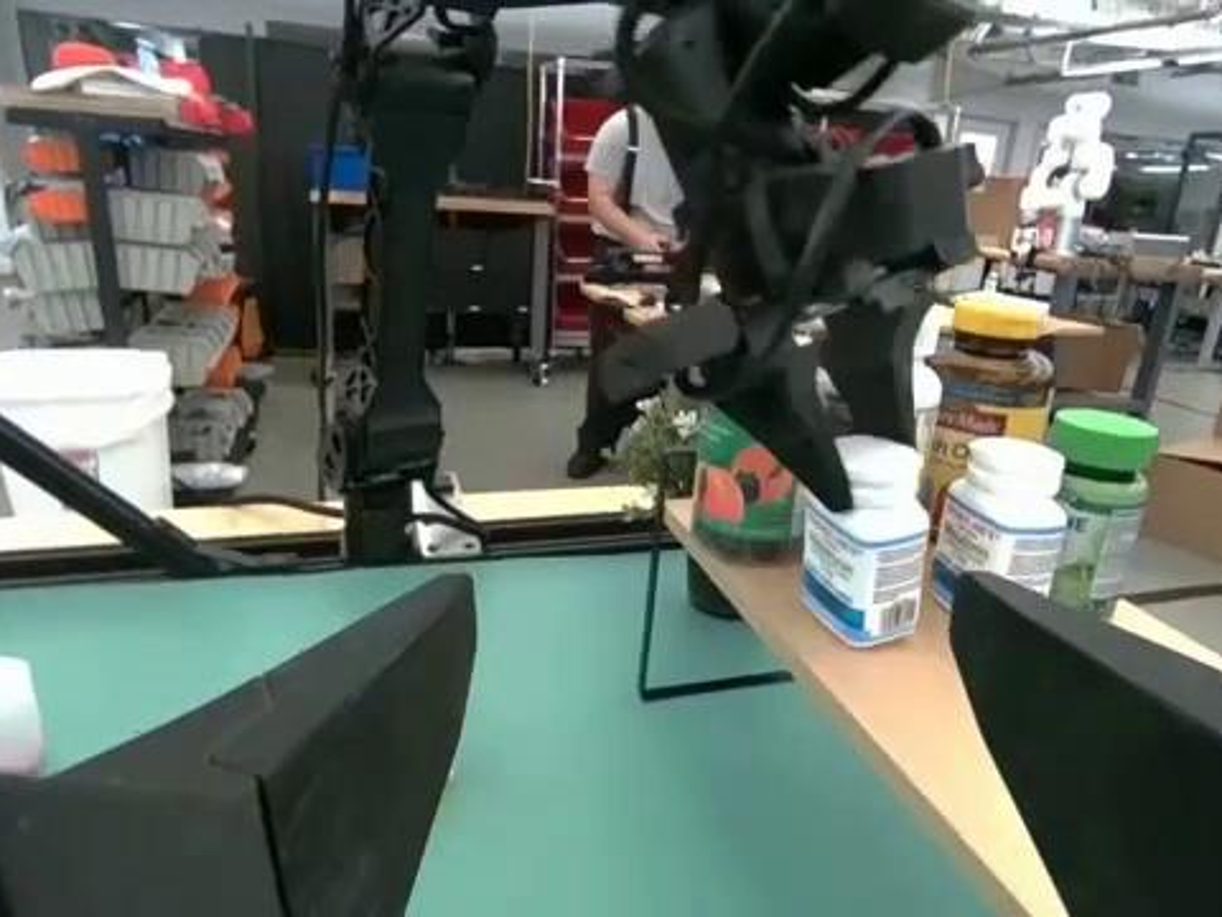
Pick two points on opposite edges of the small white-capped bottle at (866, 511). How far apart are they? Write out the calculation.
Actual size ≈ 9.0 cm
Endpoints: (866, 436), (866, 645)
Apparent size = 645 − 436 = 209 px
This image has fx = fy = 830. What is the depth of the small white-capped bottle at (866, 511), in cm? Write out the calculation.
Distance from the camera = focal length × actual size / apparent size = 830 × 9.0 / 209 = 35.7 cm
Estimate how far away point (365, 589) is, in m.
0.65
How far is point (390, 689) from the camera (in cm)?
7.8
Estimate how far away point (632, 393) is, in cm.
31.1
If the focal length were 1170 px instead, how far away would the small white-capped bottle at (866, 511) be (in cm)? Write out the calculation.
Distance from the camera = focal length × actual size / apparent size = 1170 × 9.0 / 209 = 50.4 cm
